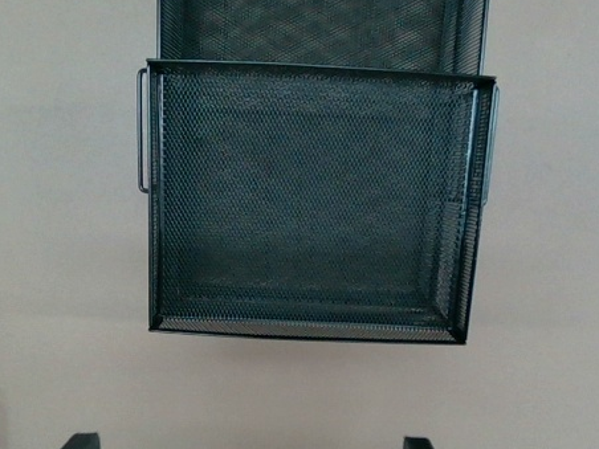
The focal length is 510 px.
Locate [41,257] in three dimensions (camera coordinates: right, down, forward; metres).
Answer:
(-0.272, 0.035, 0.532)

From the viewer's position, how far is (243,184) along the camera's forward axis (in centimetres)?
52.5

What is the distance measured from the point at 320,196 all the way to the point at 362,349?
0.17 metres

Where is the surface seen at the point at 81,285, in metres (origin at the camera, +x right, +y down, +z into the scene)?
(-0.232, 0.065, 0.536)

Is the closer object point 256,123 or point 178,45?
point 178,45

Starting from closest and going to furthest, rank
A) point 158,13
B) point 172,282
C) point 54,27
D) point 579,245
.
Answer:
point 158,13
point 172,282
point 54,27
point 579,245

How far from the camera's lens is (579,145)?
536 mm

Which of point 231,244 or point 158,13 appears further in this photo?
point 231,244

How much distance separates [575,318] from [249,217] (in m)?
0.37

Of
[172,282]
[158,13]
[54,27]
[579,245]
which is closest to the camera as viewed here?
[158,13]

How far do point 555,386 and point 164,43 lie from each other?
0.53 meters

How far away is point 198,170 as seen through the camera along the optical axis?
41.6cm

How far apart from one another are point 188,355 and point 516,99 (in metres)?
0.43

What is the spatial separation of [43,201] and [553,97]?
53.1 centimetres

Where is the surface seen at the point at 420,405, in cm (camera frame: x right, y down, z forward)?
(13.6, 20.4, 56.3)

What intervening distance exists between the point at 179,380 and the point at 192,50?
34.5 cm

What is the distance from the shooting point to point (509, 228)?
1.785 feet

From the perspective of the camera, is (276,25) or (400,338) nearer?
(400,338)

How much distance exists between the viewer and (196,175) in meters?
0.41

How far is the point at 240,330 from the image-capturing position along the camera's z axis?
39.2 cm

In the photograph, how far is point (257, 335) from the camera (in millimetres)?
389

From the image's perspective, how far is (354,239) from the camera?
1.756 ft

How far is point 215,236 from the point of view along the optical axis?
0.53 meters
